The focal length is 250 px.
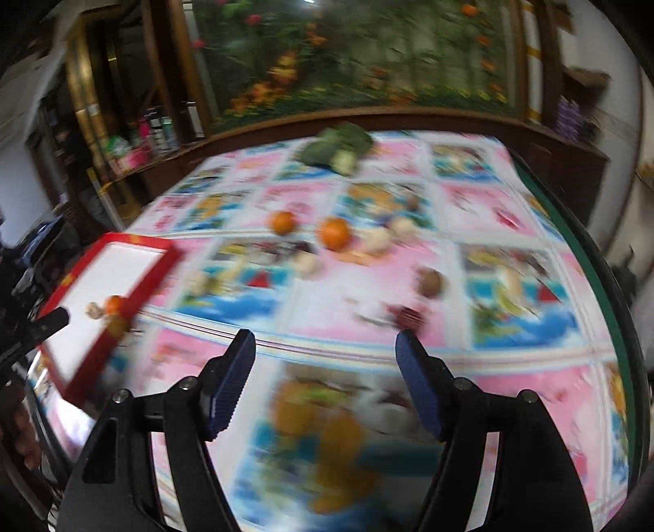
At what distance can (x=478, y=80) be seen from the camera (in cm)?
81.5

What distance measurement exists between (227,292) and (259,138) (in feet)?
4.12

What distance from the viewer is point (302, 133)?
1165 mm

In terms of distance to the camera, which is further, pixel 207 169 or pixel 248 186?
pixel 207 169

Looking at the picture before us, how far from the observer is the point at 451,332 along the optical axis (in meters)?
0.17

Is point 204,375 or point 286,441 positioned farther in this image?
point 286,441

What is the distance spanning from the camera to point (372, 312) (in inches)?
7.97

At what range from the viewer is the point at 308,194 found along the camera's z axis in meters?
0.37

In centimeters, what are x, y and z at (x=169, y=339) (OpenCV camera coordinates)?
(-15.6, 7.0, 21.2)

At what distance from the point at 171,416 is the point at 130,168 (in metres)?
2.15

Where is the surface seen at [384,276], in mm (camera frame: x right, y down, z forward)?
(56, 6, 228)

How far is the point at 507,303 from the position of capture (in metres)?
0.18

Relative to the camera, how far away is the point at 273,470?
12.1 cm

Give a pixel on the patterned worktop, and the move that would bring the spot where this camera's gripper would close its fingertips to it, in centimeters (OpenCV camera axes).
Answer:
[510, 380], offset (13.4, 4.4, 0.2)

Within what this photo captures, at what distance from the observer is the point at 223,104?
1201 mm

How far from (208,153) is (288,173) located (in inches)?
48.48

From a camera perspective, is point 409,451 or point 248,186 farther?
point 248,186

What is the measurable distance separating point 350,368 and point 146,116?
215.5cm
